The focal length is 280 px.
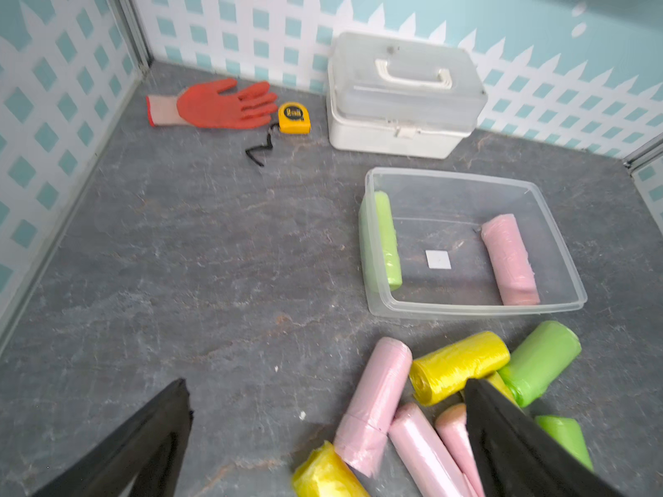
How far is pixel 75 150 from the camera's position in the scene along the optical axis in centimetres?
43.5

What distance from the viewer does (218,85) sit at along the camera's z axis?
0.513m

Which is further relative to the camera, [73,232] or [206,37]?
[206,37]

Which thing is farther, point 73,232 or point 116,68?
point 116,68

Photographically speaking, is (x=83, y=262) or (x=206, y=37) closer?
(x=83, y=262)

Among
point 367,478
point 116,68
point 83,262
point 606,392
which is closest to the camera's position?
point 367,478

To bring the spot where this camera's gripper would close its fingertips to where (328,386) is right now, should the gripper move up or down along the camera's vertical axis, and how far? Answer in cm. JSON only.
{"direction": "down", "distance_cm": 11.6}

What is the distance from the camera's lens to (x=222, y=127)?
19.15 inches

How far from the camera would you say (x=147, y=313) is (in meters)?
0.347

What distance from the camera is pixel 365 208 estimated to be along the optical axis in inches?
15.27

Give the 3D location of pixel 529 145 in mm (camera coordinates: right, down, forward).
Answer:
(466, -228, 662)

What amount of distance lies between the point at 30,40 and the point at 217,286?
0.381 meters

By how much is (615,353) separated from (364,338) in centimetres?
42.3

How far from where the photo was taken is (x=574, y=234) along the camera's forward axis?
0.566m

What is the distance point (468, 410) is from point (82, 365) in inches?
15.82

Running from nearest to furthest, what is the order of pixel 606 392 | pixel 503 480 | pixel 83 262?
pixel 503 480 → pixel 83 262 → pixel 606 392

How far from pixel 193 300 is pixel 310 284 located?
0.159m

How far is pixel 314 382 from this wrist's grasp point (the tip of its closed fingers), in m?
0.283

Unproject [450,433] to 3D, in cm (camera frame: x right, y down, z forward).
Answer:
(13.7, 20.1, 33.2)

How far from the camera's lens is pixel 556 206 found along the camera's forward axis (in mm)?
590

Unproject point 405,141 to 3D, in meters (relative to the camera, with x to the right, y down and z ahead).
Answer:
(0.138, -0.186, 0.517)

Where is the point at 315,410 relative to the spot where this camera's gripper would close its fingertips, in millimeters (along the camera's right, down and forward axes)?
(-17, 137, 248)

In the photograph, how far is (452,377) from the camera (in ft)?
1.139

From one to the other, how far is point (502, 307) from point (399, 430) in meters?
0.186

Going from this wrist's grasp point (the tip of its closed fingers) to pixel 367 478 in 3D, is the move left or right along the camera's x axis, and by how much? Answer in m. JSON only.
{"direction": "right", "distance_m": 0.043}

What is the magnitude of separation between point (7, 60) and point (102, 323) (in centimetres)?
31.6

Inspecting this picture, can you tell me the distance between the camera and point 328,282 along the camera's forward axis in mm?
415
